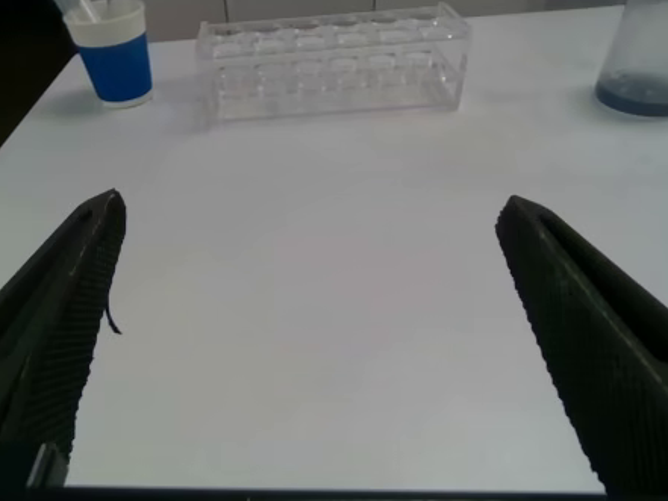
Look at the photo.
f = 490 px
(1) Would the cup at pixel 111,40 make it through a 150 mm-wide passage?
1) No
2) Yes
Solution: 2)
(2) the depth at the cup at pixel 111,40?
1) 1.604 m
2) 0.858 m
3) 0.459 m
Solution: 3)
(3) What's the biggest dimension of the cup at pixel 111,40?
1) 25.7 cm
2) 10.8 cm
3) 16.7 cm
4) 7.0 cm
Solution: 2)
